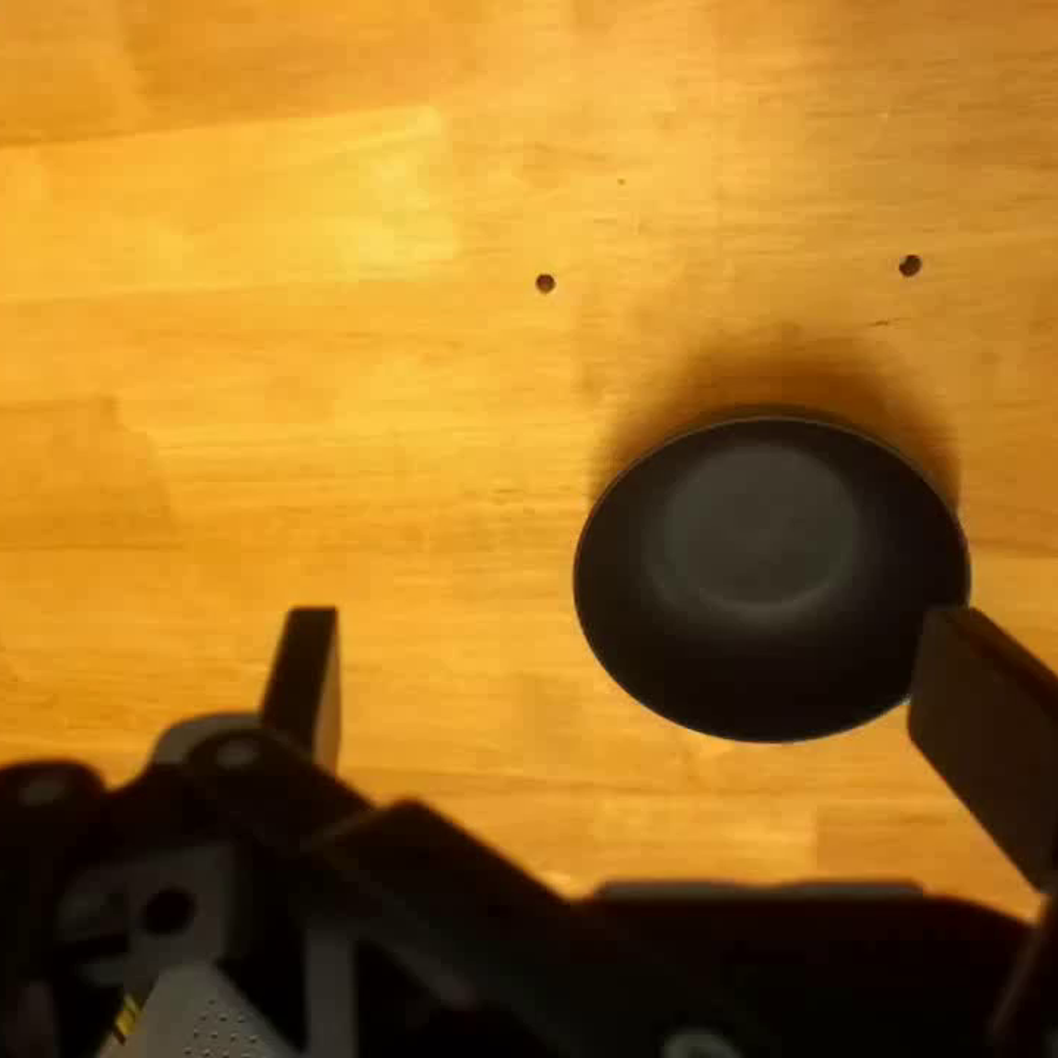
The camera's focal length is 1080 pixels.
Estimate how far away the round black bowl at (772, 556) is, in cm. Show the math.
True size ~ 16.3 cm
Opposite edges: (674, 722), (857, 432)
Size in the image = sqrt((857 - 674)**2 + (722 - 432)**2) = 343 px
Distance from the camera = focal length * true size / size in the image = 1080 * 16.3 / 343 = 51.3 cm
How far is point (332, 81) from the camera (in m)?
0.496
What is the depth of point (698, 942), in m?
0.089
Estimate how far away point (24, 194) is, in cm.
56.0
